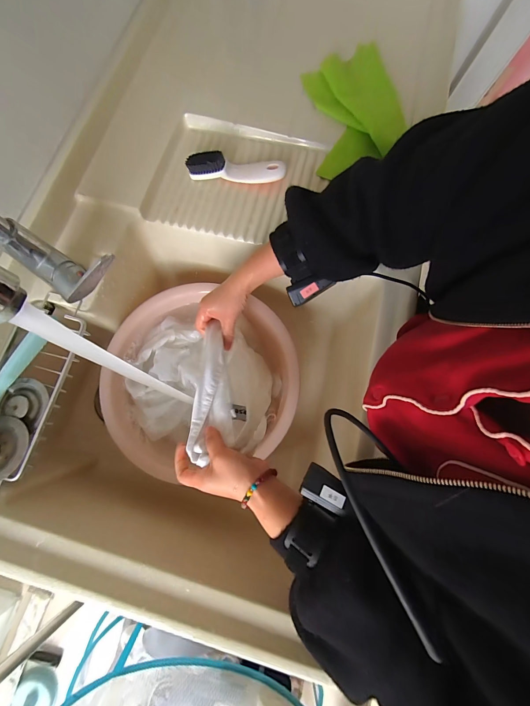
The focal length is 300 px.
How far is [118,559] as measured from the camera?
0.378 m

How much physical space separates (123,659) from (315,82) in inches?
43.90

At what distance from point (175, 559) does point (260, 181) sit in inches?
22.59

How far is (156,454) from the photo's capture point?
51.9 cm

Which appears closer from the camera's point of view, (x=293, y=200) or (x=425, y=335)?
(x=425, y=335)

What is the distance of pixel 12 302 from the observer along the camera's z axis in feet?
0.498

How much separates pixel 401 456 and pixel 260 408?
22.8cm

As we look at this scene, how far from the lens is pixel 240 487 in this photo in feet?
1.158

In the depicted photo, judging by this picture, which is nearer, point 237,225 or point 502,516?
point 502,516

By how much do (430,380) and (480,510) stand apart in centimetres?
9.9

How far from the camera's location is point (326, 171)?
0.487 metres

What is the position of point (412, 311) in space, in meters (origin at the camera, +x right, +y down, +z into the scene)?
(0.211, -0.065, 0.438)

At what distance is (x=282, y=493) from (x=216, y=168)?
490 mm

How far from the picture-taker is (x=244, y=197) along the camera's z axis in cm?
48.9

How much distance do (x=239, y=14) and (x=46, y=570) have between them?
118.8 cm

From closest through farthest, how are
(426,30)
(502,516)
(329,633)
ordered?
(502,516)
(329,633)
(426,30)

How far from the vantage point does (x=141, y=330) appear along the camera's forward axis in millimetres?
560

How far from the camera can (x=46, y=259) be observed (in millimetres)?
364

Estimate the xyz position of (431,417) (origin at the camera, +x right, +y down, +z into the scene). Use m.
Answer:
(0.131, 0.048, 0.250)

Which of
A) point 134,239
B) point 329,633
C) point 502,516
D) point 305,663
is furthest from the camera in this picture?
point 134,239

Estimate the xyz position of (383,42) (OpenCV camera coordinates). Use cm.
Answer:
(30.7, -81.8, 71.8)

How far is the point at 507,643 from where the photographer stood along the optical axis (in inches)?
7.58
